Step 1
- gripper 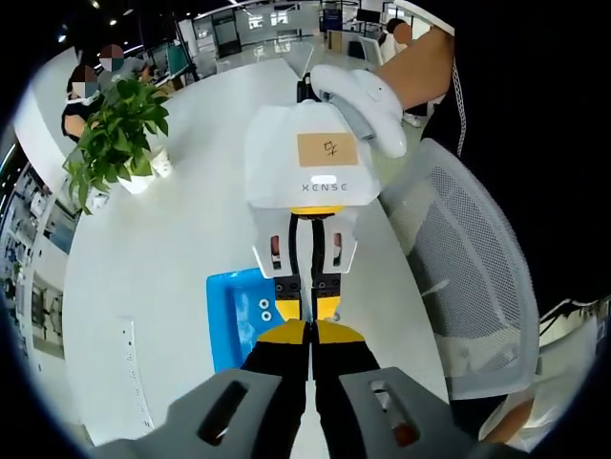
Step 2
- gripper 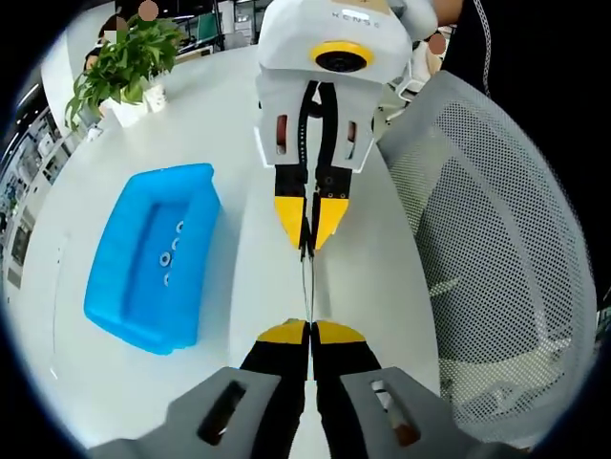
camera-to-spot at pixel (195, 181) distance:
17.5 centimeters
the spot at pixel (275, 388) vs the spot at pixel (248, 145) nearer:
The spot at pixel (275, 388)
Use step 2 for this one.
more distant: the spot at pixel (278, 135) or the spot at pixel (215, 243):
The spot at pixel (215, 243)
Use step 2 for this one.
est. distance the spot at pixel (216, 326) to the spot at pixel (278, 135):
15.7 centimeters
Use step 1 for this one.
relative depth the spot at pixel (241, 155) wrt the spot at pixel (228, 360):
24.7 centimeters
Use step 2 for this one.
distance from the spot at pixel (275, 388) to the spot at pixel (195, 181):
19.2 centimeters
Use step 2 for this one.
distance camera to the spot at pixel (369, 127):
12.3 centimeters
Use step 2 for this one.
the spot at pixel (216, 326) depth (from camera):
14.4 centimeters
